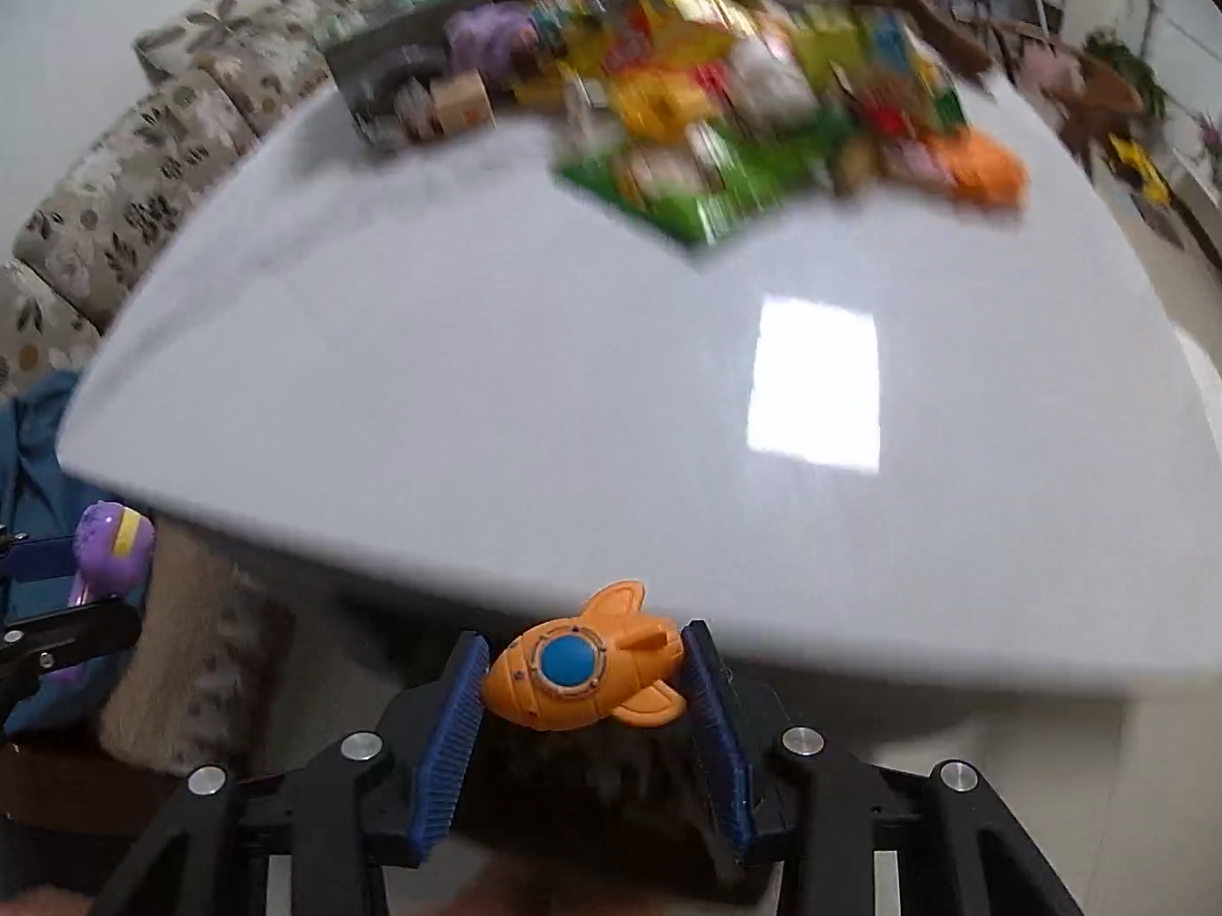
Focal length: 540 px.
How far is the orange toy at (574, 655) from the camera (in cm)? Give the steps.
True span ≈ 3.9 cm
Endpoints: (496, 658), (682, 652)
Apparent span = √((682 − 496)² + (658 − 652)²) = 186 px
Depth = focal length × true span / apparent span = 540 × 3.9 / 186 = 11.3 cm
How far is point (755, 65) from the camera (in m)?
0.197
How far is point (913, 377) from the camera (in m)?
0.176
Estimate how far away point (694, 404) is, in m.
0.185
